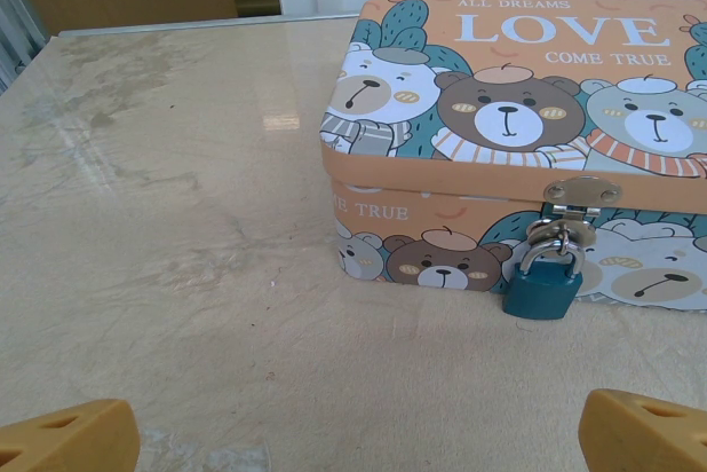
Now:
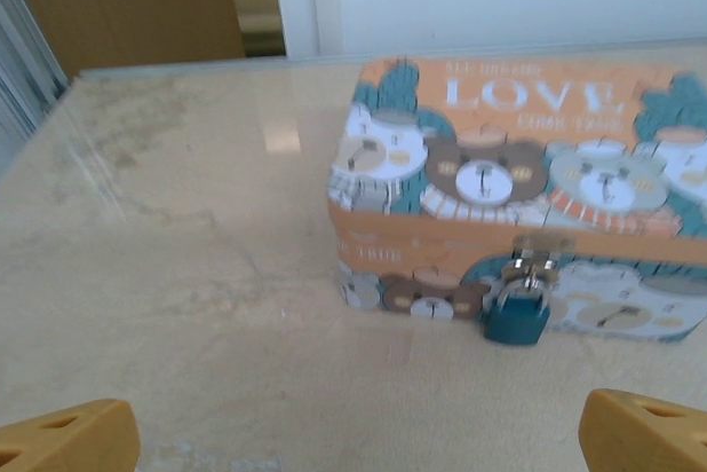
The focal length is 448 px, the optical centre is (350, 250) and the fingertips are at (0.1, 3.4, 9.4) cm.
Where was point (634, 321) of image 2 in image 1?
[680, 290]
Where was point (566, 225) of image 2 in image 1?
[612, 170]
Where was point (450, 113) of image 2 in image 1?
[465, 52]
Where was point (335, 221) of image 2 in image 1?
[330, 171]
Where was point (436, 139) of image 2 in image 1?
[450, 79]
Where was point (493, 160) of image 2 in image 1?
[518, 102]
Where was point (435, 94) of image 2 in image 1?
[447, 31]
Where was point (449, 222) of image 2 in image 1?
[467, 165]
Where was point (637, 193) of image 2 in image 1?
[695, 134]
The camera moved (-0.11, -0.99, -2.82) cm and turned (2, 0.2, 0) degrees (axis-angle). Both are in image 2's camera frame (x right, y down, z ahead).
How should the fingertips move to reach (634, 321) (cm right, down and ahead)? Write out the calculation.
In image 1: (680, 290)
Lens distortion: small
Without the rotation = (680, 290) rotated by (-2, -0.2, 0) degrees = (679, 306)
Disparity in x = 679 − 634 = 45 px
Pixels from centre = 679 − 350 = 329 px
Depth = (focal length × move right − pixels from centre × move ahead) ÷ disparity = (448 × (-0.11) − 329 × (-2.82)) ÷ 45 = (-49.28 − (-927.78)) ÷ 45 = 878.5 ÷ 45 = 19.5 cm
Right of the camera ≈ 12.6 cm
Down from the camera ≈ 3.1 cm
From the fingertips = (right, down, depth) − fingertips = (12.6, 3.1, 19.5) − (0.1, 3.4, 9.4) = (12.5, -0.3, 10.1) cm
Between the fingers? no
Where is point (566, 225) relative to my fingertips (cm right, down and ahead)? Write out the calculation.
In image 1: (612, 170)
Lens distortion: small
Without the rotation = (612, 170) rotated by (-2, -0.2, 0) degrees = (608, 186)
Disparity in x = 608 − 566 = 42 px
Pixels from centre = 608 − 350 = 258 px
Depth = (focal length × move right − pixels from centre × move ahead) ÷ disparity = (448 × (-0.11) − 258 × (-2.82)) ÷ 42 = (-49.28 − (-727.56)) ÷ 42 = 678.28 ÷ 42 = 16.1 cm
Right of the camera = (x − centre x) × depth ÷ focal length = (566 − 350) × 16.1 ÷ 448 = 7.8 cm
Down from the camera = (y − centre y) × depth ÷ focal length = (225 − 250) × 16.1 ÷ 448 = -0.9 cm
From the fingertips = (right, down, depth) − fingertips = (7.8, -0.9, 16.1) − (0.1, 3.4, 9.4) = (7.7, -4.3, 6.7) cm
Between the fingers? no
